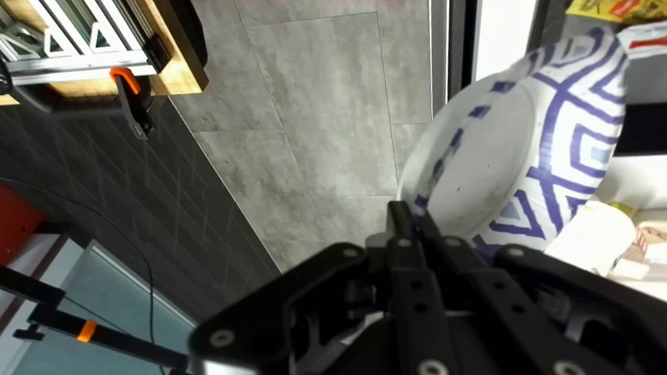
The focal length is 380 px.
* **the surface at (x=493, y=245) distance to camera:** 0.21 meters
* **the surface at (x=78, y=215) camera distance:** 2.80 meters
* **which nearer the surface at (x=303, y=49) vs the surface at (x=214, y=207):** The surface at (x=303, y=49)
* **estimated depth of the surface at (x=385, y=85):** 1.38 meters
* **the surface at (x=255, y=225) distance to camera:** 2.37 meters
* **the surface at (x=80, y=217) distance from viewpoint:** 2.82 meters
